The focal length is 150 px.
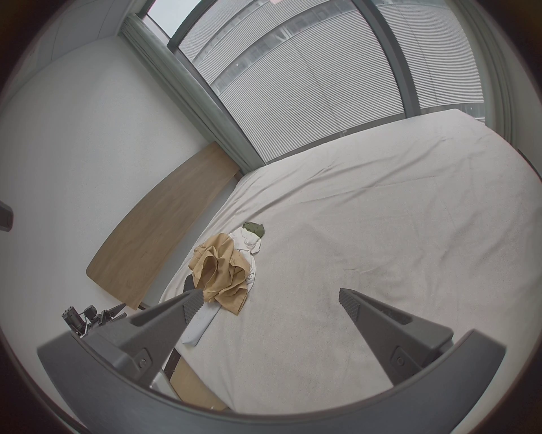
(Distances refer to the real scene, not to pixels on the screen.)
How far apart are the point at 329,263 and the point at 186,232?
3.237 ft

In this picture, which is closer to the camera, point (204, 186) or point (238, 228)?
point (238, 228)

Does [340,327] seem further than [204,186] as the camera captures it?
No

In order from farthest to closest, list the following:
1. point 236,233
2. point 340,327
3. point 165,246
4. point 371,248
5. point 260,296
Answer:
point 165,246
point 236,233
point 260,296
point 371,248
point 340,327

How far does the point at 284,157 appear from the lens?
52.11 inches

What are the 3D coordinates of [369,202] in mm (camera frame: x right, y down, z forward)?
(324, -47, 421)

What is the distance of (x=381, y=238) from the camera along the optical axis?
1.059 ft

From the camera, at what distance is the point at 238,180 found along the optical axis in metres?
1.540

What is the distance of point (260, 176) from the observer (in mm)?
1195

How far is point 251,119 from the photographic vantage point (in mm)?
1170

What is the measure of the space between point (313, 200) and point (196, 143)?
1.271m

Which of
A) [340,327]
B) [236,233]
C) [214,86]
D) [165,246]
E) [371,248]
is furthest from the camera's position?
[214,86]

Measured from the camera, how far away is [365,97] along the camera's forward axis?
0.746m

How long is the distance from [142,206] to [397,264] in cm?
126.0

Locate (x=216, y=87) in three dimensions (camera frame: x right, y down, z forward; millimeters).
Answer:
(-501, -1200, 1023)

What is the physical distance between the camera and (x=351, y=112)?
86.2 cm

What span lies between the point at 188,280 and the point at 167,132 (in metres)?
1.224

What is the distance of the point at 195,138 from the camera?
122.0 cm

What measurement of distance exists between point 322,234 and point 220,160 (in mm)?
1239

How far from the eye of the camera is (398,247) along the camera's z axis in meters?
0.280

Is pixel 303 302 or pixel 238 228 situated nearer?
pixel 303 302

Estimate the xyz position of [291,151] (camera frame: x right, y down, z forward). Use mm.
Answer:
(190, -603, 1271)

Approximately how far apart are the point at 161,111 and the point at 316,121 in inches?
53.84
